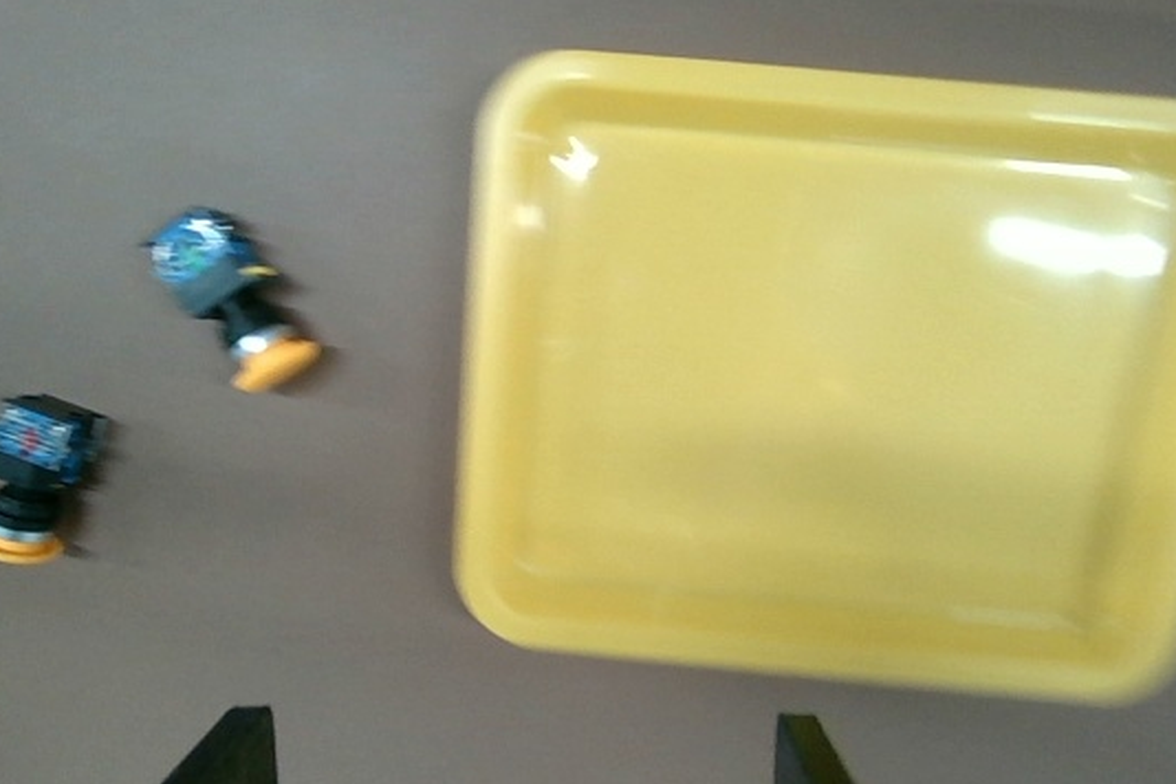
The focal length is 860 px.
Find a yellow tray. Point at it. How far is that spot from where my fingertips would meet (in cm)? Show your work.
Where the fingertips would meet: pixel (533, 732), depth ≈ 16.4 cm
Yellow tray: pixel (859, 362), depth ≈ 39.7 cm
Forward = object depth - fingertip depth = 39.7 - 16.4 = 23.3 cm
Right of the fingertips ≈ 13.7 cm
Down from the fingertips ≈ -8.8 cm
Distance = √(forward² + right² + down²) = √(23.3² + 13.7² + (-8.8)²) = 28.4 cm
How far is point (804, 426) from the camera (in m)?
0.403
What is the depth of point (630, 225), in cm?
39.0
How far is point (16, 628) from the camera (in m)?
0.440
